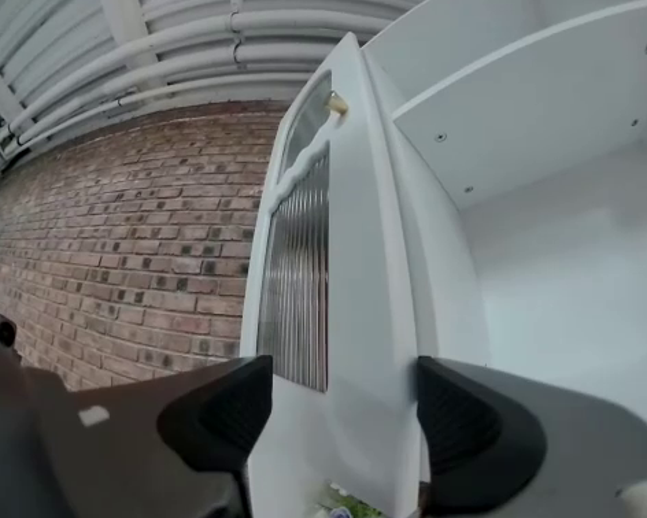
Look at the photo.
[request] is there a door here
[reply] yep
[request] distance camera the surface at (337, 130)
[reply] Around 159 mm.
